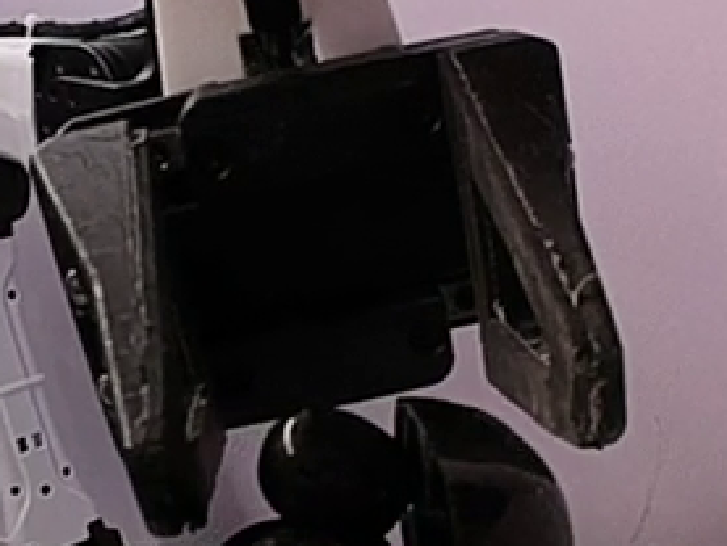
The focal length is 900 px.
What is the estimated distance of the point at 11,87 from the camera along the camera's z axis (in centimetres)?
34.5

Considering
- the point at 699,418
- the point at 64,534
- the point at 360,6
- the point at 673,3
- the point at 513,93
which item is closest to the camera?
the point at 513,93

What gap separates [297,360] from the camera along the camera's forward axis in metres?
0.176

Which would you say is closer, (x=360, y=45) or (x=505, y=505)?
(x=505, y=505)

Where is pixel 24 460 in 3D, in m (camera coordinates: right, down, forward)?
(-0.192, 0.108, 0.478)

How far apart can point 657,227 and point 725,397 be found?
0.523 feet

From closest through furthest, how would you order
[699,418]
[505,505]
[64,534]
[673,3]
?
[505,505] → [64,534] → [673,3] → [699,418]

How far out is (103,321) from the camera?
11.7 cm

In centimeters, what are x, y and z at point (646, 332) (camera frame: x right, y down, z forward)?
(22.5, 4.7, 68.8)

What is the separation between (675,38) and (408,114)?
535mm

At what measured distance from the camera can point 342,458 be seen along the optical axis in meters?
0.088

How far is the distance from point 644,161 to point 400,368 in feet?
1.728

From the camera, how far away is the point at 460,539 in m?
0.074

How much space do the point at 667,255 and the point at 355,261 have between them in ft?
1.804

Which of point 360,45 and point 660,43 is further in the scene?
point 660,43

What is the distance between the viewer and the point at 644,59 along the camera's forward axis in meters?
0.634

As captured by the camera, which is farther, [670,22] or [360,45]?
[670,22]

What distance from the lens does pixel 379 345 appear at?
17.8cm

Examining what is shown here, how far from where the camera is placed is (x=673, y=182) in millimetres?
657

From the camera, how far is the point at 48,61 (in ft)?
1.024

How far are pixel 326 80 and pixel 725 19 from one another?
56.3cm

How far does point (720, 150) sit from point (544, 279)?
0.597m

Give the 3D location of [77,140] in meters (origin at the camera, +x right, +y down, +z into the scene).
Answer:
(-0.049, -0.023, 0.148)
